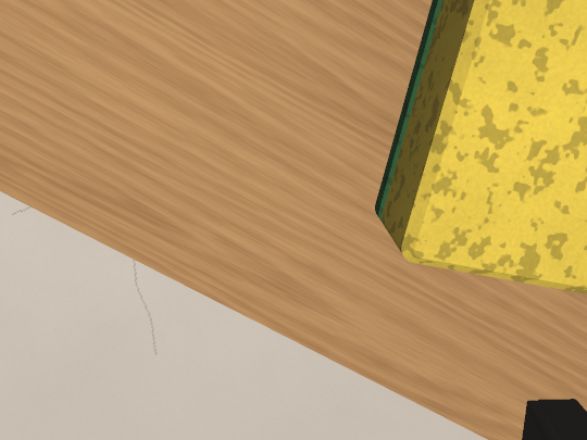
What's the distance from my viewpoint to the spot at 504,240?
143 millimetres
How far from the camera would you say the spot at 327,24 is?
153 millimetres
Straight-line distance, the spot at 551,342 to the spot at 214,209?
91 millimetres
